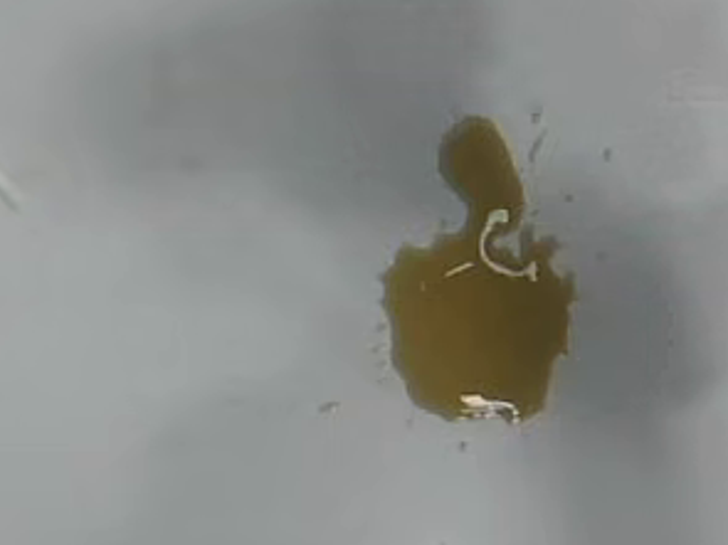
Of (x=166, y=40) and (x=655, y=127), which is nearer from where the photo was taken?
(x=166, y=40)

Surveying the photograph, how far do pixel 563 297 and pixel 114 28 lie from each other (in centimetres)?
14.2

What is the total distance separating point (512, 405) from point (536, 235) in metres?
0.049

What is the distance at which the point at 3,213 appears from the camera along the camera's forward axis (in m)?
0.299

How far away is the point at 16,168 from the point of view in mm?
300

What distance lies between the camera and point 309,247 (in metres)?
0.331

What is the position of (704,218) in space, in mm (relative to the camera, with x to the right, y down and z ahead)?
(105, -17, 385)

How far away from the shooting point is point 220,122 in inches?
12.68

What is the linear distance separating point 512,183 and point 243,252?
82 millimetres

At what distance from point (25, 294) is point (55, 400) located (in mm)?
25

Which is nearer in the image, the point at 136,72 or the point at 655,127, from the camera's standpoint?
the point at 136,72

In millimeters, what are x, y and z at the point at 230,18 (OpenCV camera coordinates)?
(-32, -63, 324)

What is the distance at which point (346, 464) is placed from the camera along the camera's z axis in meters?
0.334

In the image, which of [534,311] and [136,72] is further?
[534,311]

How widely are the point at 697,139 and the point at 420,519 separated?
0.474 feet

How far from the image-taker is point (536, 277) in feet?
1.180

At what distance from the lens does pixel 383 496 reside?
1.108ft

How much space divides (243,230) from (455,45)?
8.0cm

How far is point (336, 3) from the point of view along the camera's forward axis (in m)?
0.336

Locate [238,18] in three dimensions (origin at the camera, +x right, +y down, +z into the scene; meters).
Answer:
(-0.031, -0.063, 0.325)

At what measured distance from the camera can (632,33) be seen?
1.233 feet
